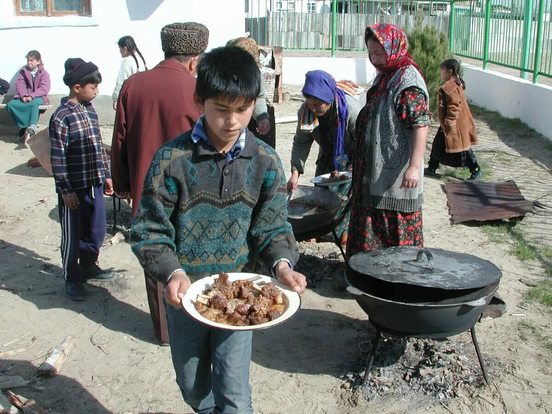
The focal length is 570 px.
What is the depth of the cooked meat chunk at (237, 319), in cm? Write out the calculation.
Endpoints: (226, 321), (247, 321)
Real size ≈ 7.9 cm
Apparent size = 247 - 226 = 21 px
Depth = focal length * real size / apparent size = 570 * 7.9 / 21 = 214.4 cm
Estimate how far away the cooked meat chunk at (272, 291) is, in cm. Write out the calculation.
Endpoints: (263, 285), (282, 302)
Real size ≈ 10.5 cm
Apparent size = sqrt((282 - 263)^2 + (302 - 285)^2) = 25 px
Depth = focal length * real size / apparent size = 570 * 10.5 / 25 = 239.4 cm
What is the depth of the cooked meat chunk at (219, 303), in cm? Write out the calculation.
Endpoints: (209, 302), (227, 302)
Real size ≈ 6.8 cm
Apparent size = 227 - 209 = 18 px
Depth = focal length * real size / apparent size = 570 * 6.8 / 18 = 215.3 cm
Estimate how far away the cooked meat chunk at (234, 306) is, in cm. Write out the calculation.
Endpoints: (225, 311), (244, 301)
Real size ≈ 8.1 cm
Apparent size = sqrt((244 - 225)^2 + (311 - 301)^2) = 21 px
Depth = focal length * real size / apparent size = 570 * 8.1 / 21 = 219.9 cm
